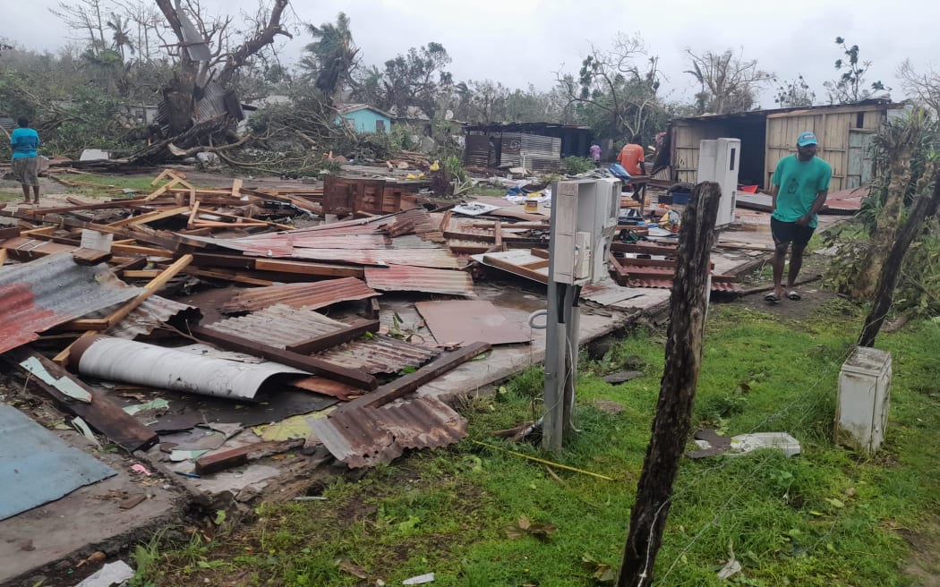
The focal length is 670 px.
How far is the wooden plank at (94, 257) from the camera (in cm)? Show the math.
Endpoints: (72, 253), (111, 256)
True size ≈ 34.8 cm
Size in pixels = sqrt((111 - 72)^2 + (256 - 253)^2) = 39 px
Distance from the camera = focal length * true size / size in pixels = 670 * 34.8 / 39 = 597.8 cm
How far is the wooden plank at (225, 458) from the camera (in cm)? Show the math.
Endpoints: (194, 468), (249, 452)
True size ≈ 30.0 cm
Size in pixels = sqrt((249 - 194)^2 + (468 - 452)^2) = 57 px
Distance from the camera = focal length * true size / size in pixels = 670 * 30.0 / 57 = 352.6 cm
